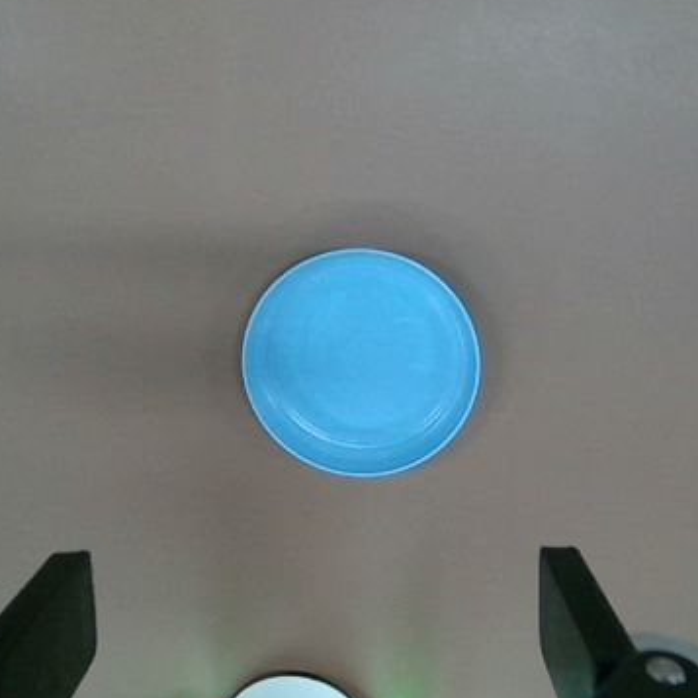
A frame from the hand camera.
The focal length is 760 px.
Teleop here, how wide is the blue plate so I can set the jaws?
About 19.9 cm across.
